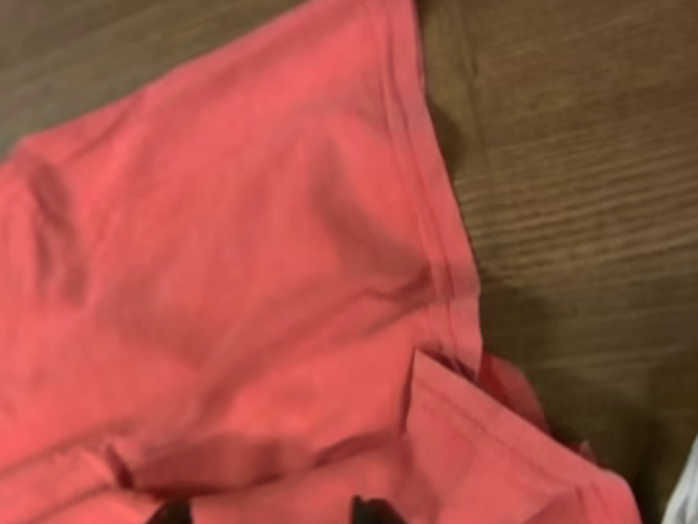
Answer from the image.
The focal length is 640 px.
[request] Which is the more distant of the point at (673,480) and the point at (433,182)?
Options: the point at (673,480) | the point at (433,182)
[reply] the point at (433,182)
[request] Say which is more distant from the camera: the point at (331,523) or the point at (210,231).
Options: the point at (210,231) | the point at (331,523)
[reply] the point at (210,231)
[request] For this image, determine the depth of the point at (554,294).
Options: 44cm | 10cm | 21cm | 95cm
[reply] 21cm
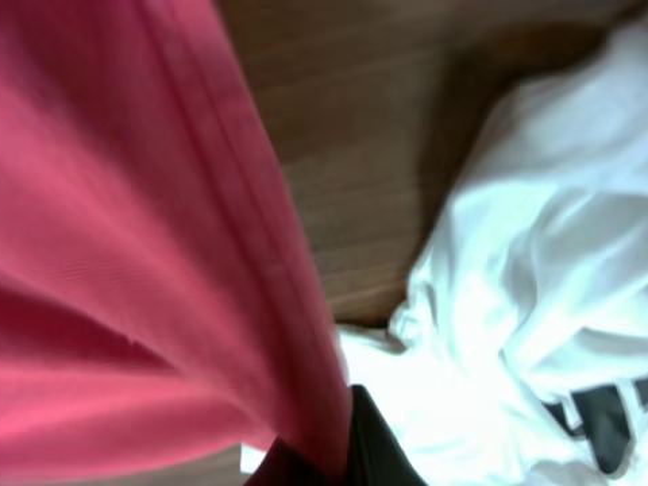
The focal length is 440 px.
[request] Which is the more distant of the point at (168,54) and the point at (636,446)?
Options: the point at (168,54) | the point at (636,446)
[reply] the point at (636,446)
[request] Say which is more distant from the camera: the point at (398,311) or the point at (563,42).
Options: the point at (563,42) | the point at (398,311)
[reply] the point at (398,311)
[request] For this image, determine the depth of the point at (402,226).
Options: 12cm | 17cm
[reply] 17cm
